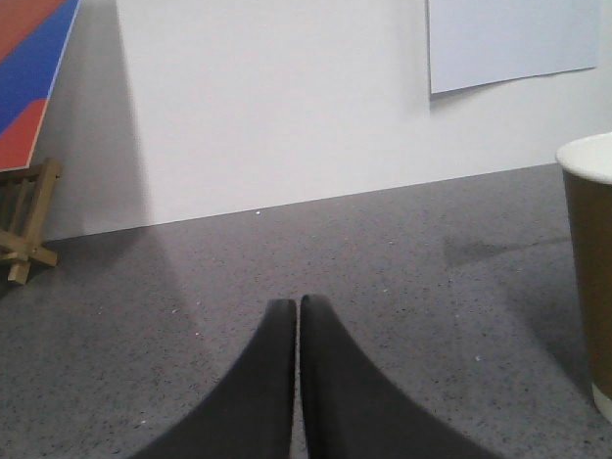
(1) Work out how far the spot at <351, 80> is from the camera's viewpoint. Give it in cm.
Solution: 60.8 centimetres
(2) distance from camera to the spot at <515, 272>, in cm?
Solution: 39.0 centimetres
(3) Tell me the distance from the viewpoint to the spot at <306, 386>. Give it in cm.
Solution: 10.4 centimetres
(4) Guess how far the spot at <274, 262> is from the lens. Give it in cm.
Solution: 48.5 centimetres
(5) nearer the camera? the spot at <309, 81> or the spot at <464, 274>
Solution: the spot at <464, 274>
